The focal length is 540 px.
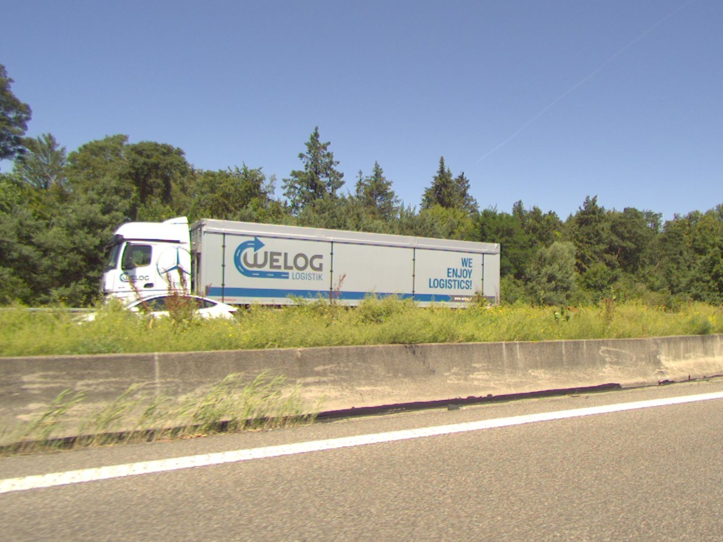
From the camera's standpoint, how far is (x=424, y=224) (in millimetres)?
53188

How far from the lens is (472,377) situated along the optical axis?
7.85m

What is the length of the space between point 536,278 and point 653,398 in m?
42.5

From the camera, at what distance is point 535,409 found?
6.72 metres

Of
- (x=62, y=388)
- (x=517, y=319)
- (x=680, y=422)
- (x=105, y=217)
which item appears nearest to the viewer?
(x=62, y=388)

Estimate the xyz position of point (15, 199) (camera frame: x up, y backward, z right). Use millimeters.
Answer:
(5034, -41686, -25592)

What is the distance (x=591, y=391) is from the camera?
8.09 m

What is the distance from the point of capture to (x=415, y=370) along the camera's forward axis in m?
7.44

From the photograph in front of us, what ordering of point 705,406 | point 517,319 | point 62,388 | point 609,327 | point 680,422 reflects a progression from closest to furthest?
point 62,388 < point 680,422 < point 705,406 < point 517,319 < point 609,327

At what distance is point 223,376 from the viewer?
612 centimetres

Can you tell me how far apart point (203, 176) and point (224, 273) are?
4730cm

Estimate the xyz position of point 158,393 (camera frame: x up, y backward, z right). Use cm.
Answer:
(-122, -569, -209)

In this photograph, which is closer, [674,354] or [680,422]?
[680,422]

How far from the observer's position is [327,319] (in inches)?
324

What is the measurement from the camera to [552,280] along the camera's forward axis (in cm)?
4772

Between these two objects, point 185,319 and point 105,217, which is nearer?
point 185,319

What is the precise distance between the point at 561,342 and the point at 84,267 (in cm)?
3400

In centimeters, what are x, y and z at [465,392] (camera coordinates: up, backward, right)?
(-167, -767, 149)

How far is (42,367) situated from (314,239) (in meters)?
15.9

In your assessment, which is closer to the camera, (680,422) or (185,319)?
(680,422)

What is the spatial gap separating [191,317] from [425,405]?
3.53m

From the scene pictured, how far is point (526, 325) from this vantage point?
9.09 metres

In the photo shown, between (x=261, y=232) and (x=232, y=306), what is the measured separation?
10961 millimetres
